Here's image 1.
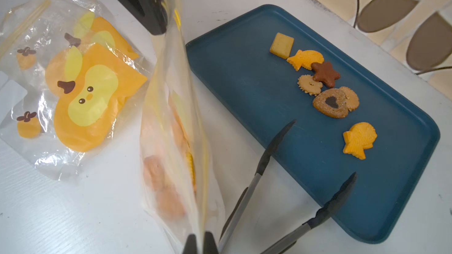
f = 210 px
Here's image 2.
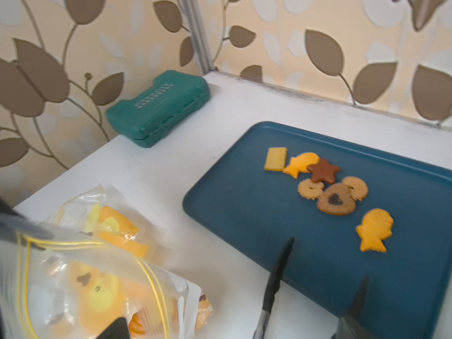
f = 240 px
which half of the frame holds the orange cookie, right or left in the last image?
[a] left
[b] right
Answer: [b] right
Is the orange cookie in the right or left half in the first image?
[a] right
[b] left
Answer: [a] right
